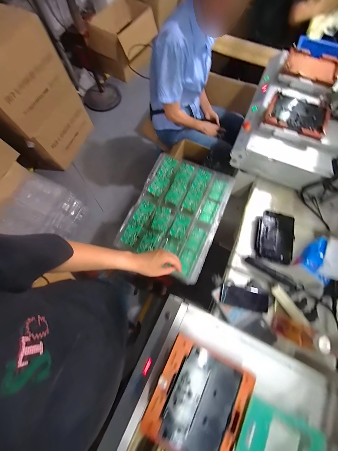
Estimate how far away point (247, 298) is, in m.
0.631
